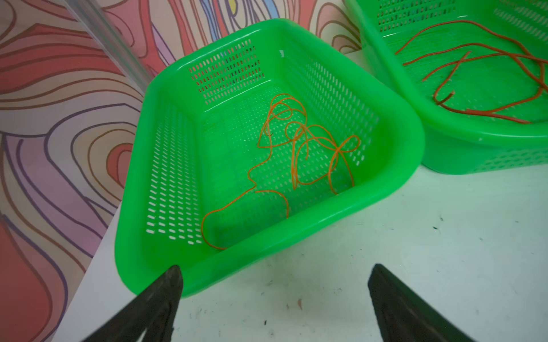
Could you estimate how far the surface at (84, 232) is from the camera? Reply in plain English.
It's 323mm away.
depth check: the surface at (140, 221) vs the surface at (312, 250), which is farther
Reply in plain English.
The surface at (312, 250) is the farther one.
Which one is closer to the lens, the surface at (237, 132) or the surface at (441, 312), in this image? Reply in plain English.
The surface at (441, 312) is closer.
distance camera the surface at (64, 91)
Reply in plain English.
Somewhere near 324mm.
what depth is the surface at (75, 102) at
Reply in plain English.
Somewhere near 337mm.
how far is the surface at (237, 132) from the surface at (441, 312) in real life
Reply in plain English.
Somewhere around 323mm.
